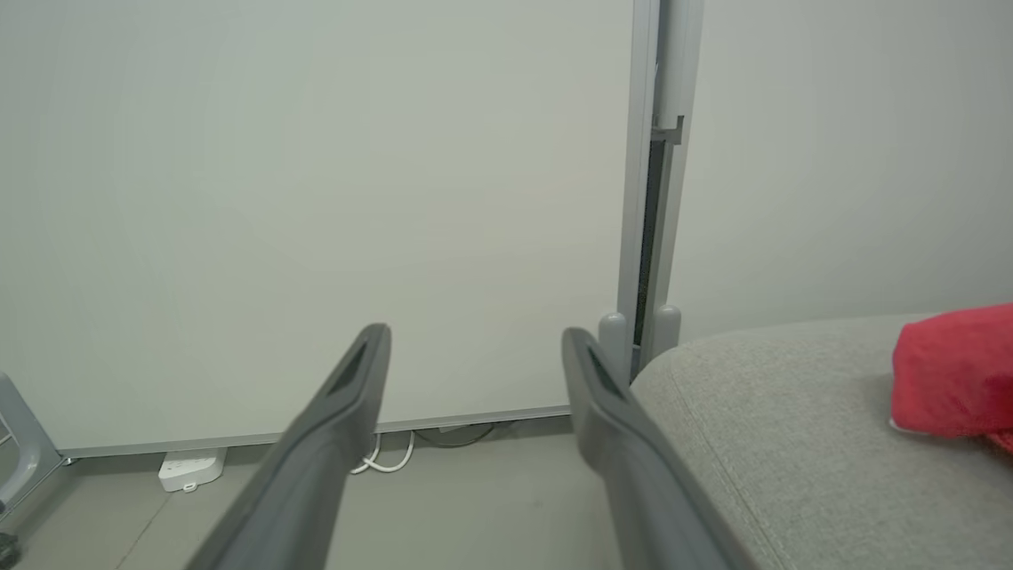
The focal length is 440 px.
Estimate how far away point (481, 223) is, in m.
0.562
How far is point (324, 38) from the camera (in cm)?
46.2
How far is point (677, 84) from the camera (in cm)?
50.3
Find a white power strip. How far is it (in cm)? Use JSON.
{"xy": [193, 468], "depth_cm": 71.6}
